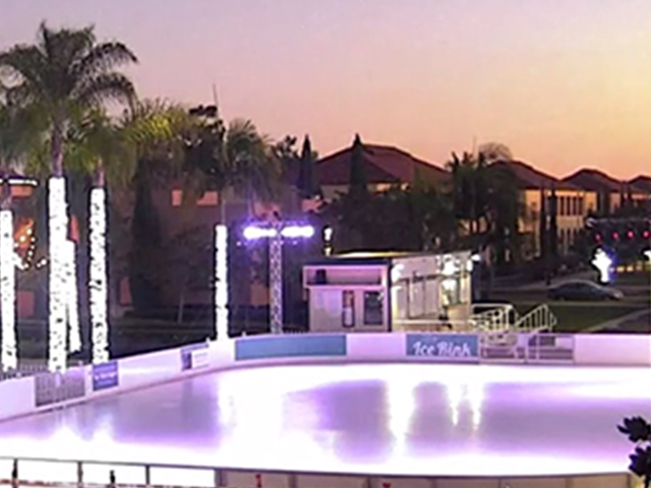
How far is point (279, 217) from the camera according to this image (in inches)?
1833

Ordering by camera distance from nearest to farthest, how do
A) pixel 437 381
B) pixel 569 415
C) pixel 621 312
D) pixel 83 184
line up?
pixel 569 415 < pixel 437 381 < pixel 83 184 < pixel 621 312

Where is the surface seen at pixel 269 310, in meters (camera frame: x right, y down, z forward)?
(-2.06, 2.45, 53.98)

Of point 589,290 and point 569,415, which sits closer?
point 569,415

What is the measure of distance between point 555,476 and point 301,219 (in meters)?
39.2

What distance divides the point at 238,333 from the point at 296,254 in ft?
14.8

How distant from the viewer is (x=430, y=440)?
78.9ft

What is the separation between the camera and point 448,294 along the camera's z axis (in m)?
50.3

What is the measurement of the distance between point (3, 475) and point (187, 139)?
34946mm

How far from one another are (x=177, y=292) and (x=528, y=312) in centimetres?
1537

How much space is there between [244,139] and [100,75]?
51.0ft

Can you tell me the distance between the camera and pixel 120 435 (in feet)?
83.8

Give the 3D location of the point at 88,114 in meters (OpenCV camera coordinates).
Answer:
(-6.16, -3.38, 37.80)

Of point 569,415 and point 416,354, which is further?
point 416,354

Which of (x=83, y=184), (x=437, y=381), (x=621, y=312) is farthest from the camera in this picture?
(x=621, y=312)

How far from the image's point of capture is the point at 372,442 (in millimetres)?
23956

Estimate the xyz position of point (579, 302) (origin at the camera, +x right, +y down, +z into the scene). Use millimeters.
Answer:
(11743, 2720, 68369)

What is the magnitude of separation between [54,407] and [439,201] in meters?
40.1

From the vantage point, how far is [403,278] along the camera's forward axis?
45357mm

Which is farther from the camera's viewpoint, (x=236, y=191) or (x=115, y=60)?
(x=236, y=191)

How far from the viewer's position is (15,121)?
37.3 m

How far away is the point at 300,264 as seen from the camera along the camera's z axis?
5438 cm

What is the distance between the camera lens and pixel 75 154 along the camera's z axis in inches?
1519
